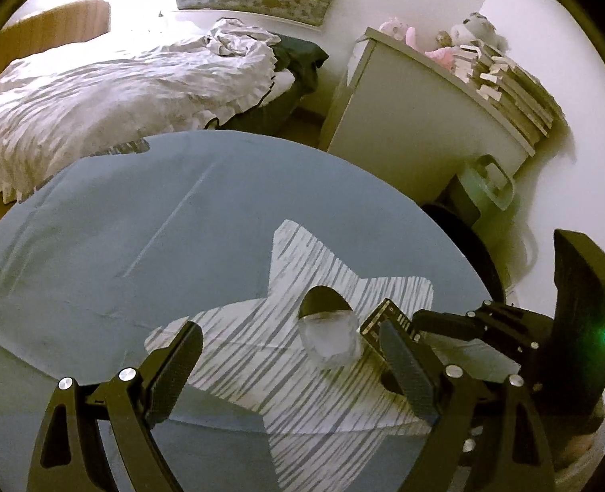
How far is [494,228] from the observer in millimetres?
470

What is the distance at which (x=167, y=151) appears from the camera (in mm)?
197

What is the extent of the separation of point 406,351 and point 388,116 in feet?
2.058

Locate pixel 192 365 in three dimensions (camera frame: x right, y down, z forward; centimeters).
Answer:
(-4.7, 5.1, 8.9)

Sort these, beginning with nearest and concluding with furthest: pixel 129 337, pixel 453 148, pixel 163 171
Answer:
1. pixel 129 337
2. pixel 163 171
3. pixel 453 148

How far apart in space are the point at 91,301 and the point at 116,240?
47 mm

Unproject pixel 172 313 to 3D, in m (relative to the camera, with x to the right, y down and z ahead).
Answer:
(-0.075, 0.038, 0.123)

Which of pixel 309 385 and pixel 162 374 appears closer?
pixel 162 374

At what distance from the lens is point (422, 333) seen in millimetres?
172

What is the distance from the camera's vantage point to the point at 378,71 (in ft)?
1.529

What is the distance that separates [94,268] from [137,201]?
62 millimetres

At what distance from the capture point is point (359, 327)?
15.5 centimetres

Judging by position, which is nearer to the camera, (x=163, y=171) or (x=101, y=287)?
(x=101, y=287)

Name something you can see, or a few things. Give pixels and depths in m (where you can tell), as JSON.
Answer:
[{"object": "unmade bed", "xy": [117, 94], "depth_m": 0.323}, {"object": "white cabinet", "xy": [409, 126], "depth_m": 0.553}, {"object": "clear plastic cup", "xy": [329, 342]}]

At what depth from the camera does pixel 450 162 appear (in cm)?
59.0

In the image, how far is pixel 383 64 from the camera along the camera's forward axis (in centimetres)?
44.8

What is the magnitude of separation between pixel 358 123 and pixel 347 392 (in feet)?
2.063

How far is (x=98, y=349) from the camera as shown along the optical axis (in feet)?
0.300
